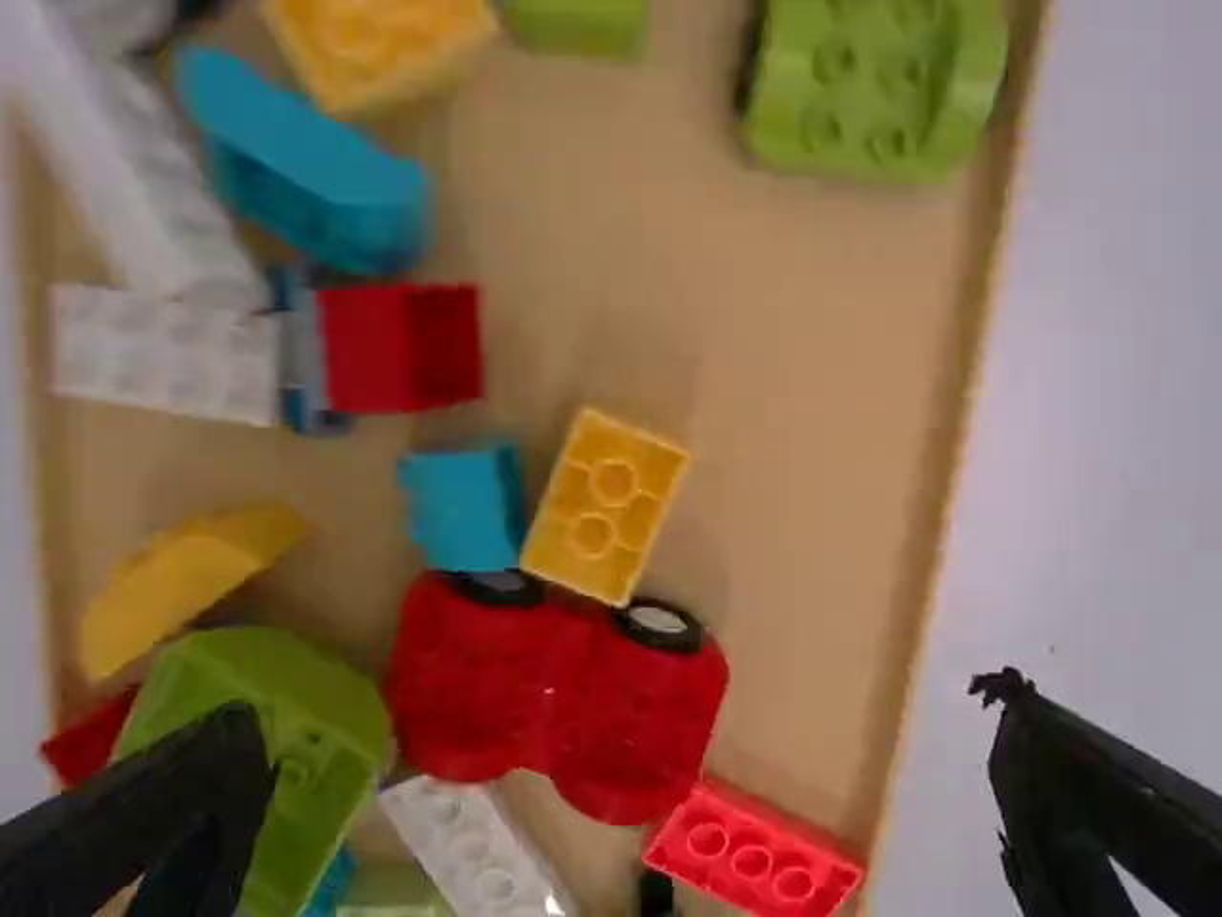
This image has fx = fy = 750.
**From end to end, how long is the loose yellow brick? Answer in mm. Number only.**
48

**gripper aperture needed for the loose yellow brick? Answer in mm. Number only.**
32

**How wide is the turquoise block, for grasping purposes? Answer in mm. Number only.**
33

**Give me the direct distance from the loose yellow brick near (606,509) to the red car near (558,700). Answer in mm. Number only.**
58

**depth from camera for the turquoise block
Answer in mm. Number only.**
200

